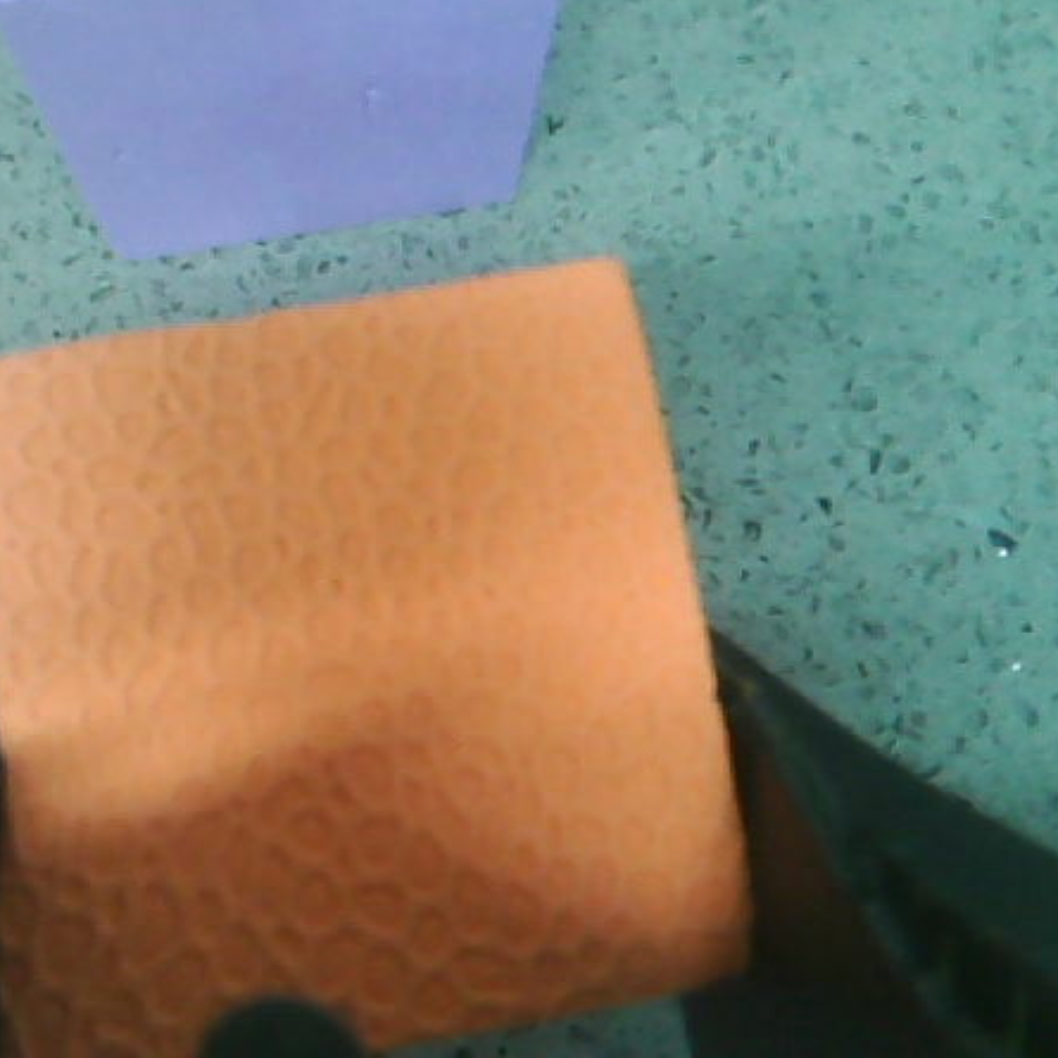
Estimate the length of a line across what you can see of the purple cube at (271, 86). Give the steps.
Physical size ≈ 6.1 cm
Edges: (29, 86), (536, 86)
Apparent size = 536 − 29 = 507 px
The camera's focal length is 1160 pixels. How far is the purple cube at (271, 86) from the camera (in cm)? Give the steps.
Depth = focal length × physical size ÷ apparent size = 1160 × 6.1 ÷ 507 = 14.0 cm
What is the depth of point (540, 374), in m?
0.099
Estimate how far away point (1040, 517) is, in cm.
15.6
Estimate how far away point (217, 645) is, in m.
0.091
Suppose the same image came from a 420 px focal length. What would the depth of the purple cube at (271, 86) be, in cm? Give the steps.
Depth = focal length × physical size ÷ apparent size = 420 × 6.1 ÷ 507 = 5.1 cm
